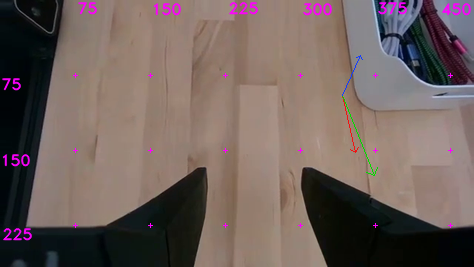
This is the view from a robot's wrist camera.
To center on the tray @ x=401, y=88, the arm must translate right.
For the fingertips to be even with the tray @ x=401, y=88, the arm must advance 4.4in.
